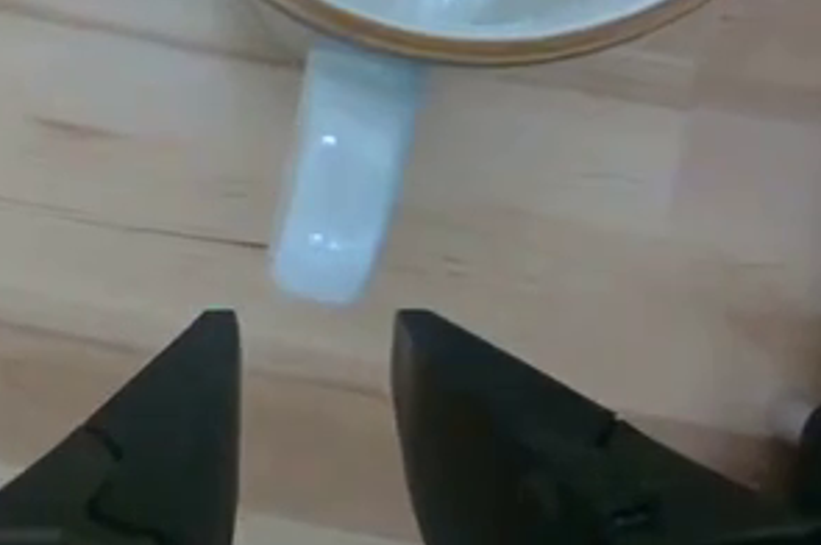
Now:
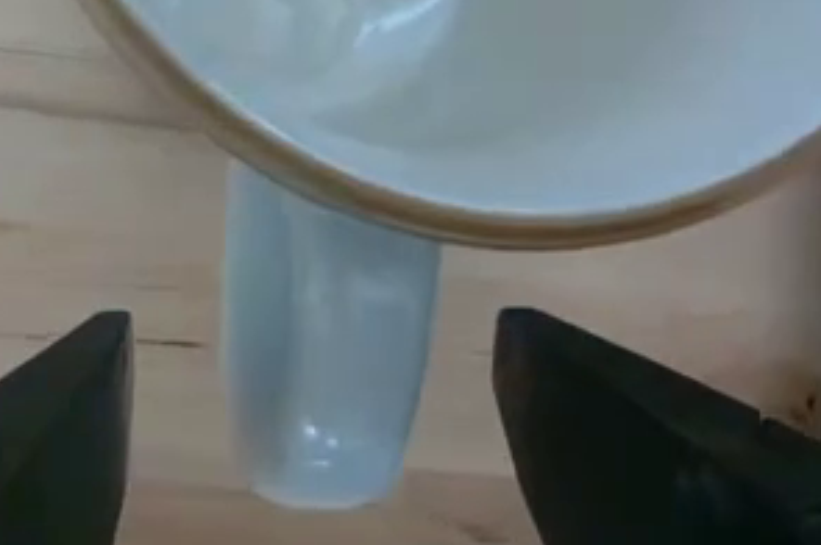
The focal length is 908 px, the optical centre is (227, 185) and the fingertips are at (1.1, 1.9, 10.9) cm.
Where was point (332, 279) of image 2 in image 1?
[324, 120]
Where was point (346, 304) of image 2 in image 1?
[333, 142]
